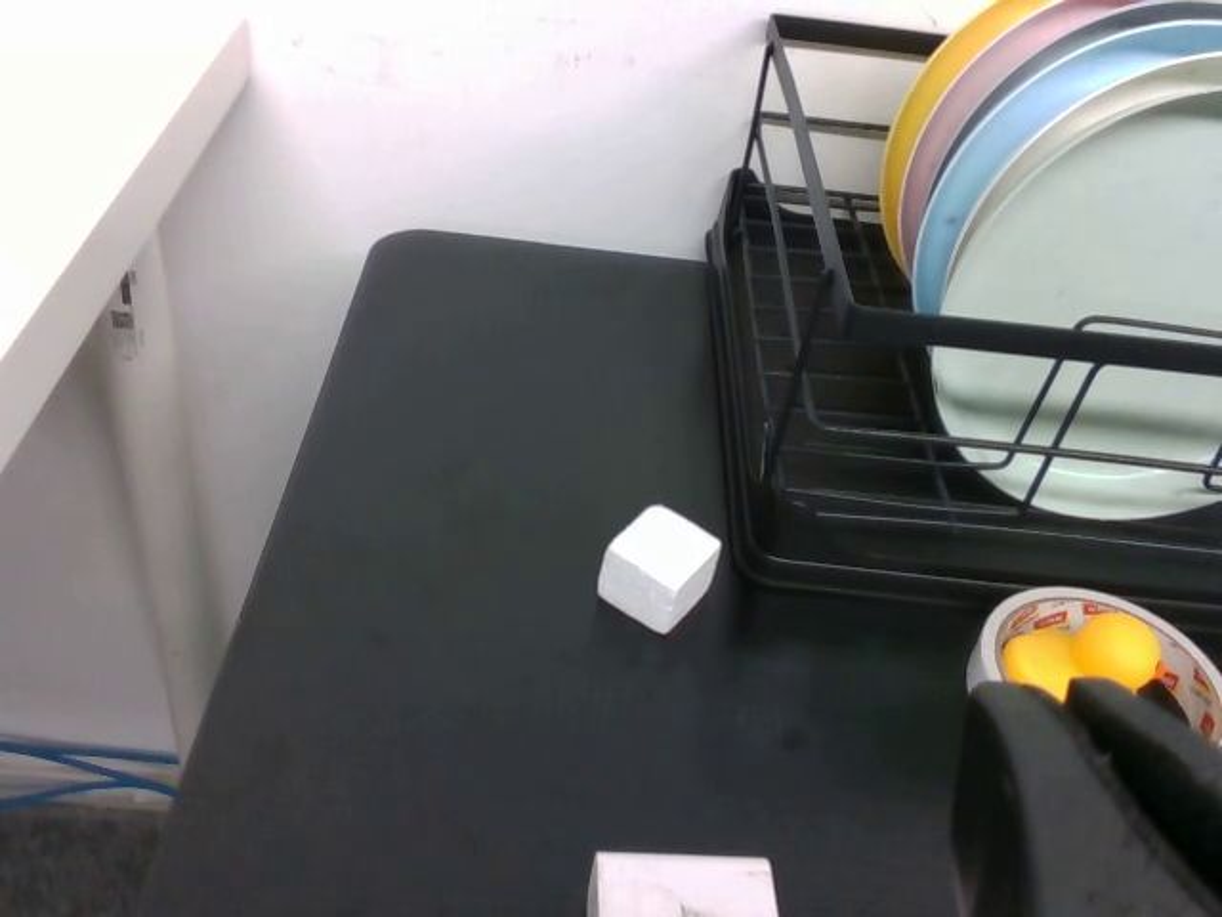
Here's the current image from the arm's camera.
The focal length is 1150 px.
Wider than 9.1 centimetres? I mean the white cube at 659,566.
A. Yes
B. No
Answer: B.
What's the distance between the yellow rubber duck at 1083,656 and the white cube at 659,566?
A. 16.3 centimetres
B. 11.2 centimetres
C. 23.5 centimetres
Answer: A.
